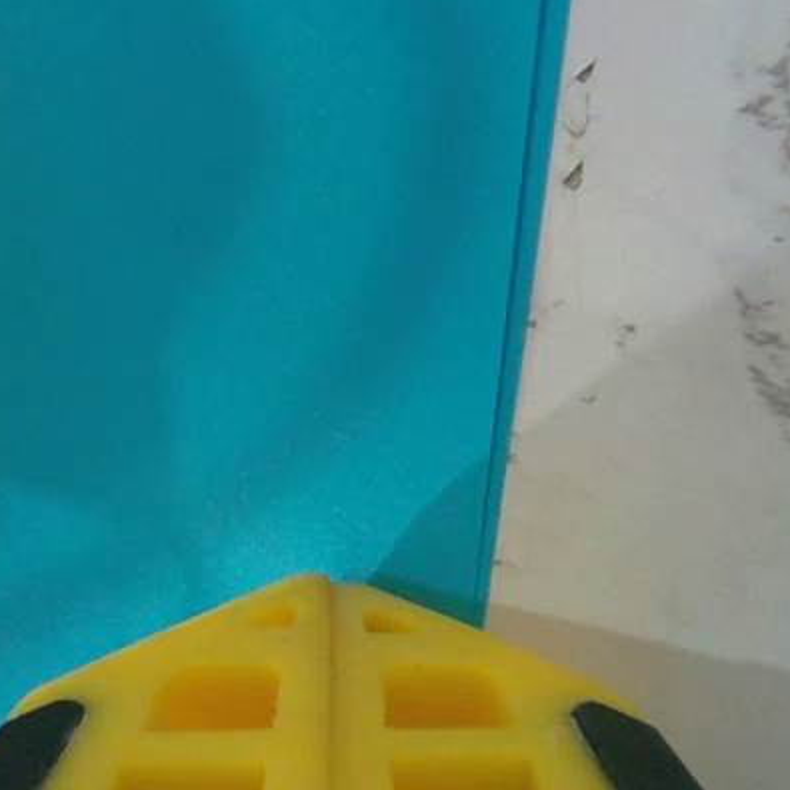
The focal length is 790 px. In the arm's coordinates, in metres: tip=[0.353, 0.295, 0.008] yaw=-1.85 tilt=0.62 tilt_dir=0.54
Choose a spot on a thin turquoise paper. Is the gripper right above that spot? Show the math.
Thin turquoise paper: at (239, 117)
Spot straight below the gripper: (342, 616)
Error right in the picture ~ -0.013 m
Error up in the picture ~ 0.061 m
Picture right, in the arm's axes = (cos(yaw), sin(yaw)) = (cos(-1.85), sin(-1.85)) = (-0.276, -0.961)
Picture up, in the arm's axes = (-sin(yaw), cos(yaw)) = (0.961, -0.276)
Move = error right * picture right + error up * picture up = -0.013 * (-0.276, -0.961) + 0.061 * (0.961, -0.276) = (0.062, -0.004) m
New position = tip + move = (0.353, 0.295) + (0.062, -0.004) = (0.415, 0.291) m
Length of the move = sqrt(0.062**2 + (-0.004)**2) = 0.062 m
Lined up (within 0.02 m)? 0.062 >= 0.02, so no
